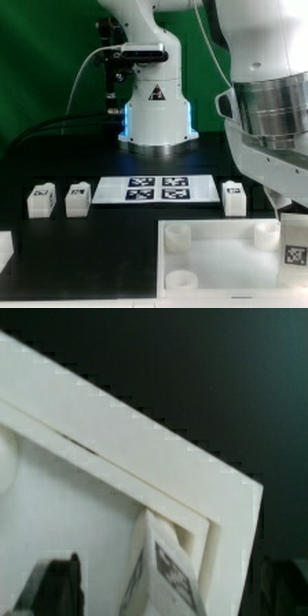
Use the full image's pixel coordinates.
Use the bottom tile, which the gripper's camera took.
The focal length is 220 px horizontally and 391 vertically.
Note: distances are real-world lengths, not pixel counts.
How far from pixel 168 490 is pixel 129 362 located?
0.057m

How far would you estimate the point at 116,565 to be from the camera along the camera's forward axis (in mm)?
150

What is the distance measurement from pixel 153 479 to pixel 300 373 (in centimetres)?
11.2

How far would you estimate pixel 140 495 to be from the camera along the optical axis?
0.398ft

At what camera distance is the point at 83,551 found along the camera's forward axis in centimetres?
14.9

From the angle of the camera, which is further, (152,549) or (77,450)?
(77,450)

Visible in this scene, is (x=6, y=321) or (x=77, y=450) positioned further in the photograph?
(x=6, y=321)

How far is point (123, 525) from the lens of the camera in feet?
0.487

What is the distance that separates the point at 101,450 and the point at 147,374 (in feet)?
0.153

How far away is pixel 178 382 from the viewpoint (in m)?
0.146

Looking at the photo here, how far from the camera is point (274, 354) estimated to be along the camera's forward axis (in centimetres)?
14.8

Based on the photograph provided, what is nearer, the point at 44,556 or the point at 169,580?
the point at 169,580

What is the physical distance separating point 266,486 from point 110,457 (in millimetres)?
108

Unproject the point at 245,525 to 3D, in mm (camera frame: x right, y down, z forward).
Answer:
(51, 21, 124)

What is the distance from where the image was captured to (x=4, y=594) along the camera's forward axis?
0.148m

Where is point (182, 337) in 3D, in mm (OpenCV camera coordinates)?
(17, -46, 145)

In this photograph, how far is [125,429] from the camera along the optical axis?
0.118m
